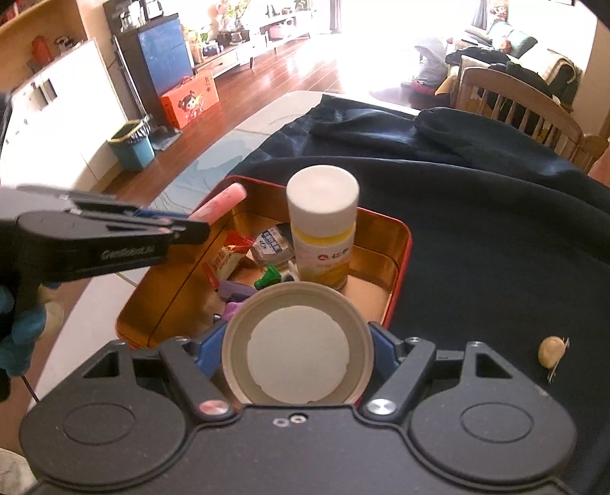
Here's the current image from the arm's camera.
the spot at pixel column 294, row 18 distance to camera (cm): 264
depth margin the spot at pixel column 286, row 141 over the spot at pixel column 113, row 439 (cm): 34
the spot at pixel column 136, row 291 z-depth (cm): 20
the spot at pixel column 152, row 87 camera distance (cm): 151
